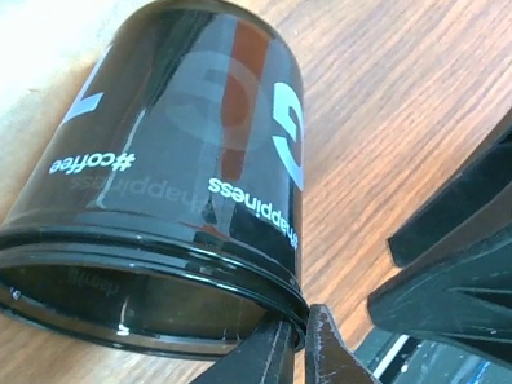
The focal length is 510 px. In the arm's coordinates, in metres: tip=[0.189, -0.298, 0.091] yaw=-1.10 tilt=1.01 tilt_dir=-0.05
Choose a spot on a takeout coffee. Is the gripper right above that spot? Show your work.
Takeout coffee: pixel (185, 162)
Going straight down, the gripper lands at: (185, 285)
Error right in the image ≈ -0.040 m
Error up in the image ≈ 0.041 m
Image right, in the arm's axes = (cos(yaw), sin(yaw)) = (cos(-1.10), sin(-1.10)) = (0.454, -0.891)
Image up, in the arm's axes = (-sin(yaw), cos(yaw)) = (0.891, 0.454)
Move = error right · image right + error up · image up = -0.040 · (0.454, -0.891) + 0.041 · (0.891, 0.454) = (0.018, 0.054) m
Goal = tip + move = (0.189, -0.298) + (0.018, 0.054) = (0.207, -0.244) m
Distance to move = √(0.018² + 0.054²) = 0.057 m
Lined up (within 0.02 m)? 0.057 ≥ 0.02, so no
